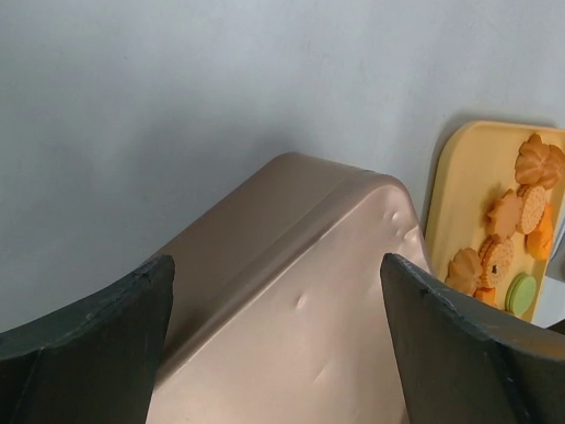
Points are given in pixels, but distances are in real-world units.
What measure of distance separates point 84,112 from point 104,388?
10.3cm

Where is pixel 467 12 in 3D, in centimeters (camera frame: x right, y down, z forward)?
(12.0, -13.0, 27.7)

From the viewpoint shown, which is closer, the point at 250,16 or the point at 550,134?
the point at 250,16

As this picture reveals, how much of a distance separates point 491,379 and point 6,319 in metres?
0.161

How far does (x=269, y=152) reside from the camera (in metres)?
0.210

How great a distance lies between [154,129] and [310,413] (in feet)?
0.434

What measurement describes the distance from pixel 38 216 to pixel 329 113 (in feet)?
0.476

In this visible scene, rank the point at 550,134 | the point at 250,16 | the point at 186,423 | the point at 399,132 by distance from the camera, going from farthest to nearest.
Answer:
1. the point at 550,134
2. the point at 399,132
3. the point at 250,16
4. the point at 186,423

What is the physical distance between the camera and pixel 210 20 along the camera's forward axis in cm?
17.5

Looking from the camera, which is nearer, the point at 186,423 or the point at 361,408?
the point at 186,423

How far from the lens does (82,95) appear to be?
0.501 feet

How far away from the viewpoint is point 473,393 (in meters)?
0.080

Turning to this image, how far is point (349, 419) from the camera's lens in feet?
0.633

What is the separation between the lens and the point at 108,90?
158 millimetres

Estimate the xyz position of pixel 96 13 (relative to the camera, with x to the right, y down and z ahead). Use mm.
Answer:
(-65, -70, 149)

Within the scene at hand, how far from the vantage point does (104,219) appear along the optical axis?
0.169m

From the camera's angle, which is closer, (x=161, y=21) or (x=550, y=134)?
(x=161, y=21)

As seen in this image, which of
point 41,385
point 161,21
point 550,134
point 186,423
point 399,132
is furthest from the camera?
point 550,134

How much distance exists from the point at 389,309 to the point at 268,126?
10.6 cm

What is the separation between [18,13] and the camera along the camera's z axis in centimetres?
13.5

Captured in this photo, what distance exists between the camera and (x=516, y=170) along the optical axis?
14.49 inches

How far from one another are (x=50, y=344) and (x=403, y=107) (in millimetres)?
237

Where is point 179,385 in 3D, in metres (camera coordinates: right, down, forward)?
(-0.033, 0.055, 0.134)
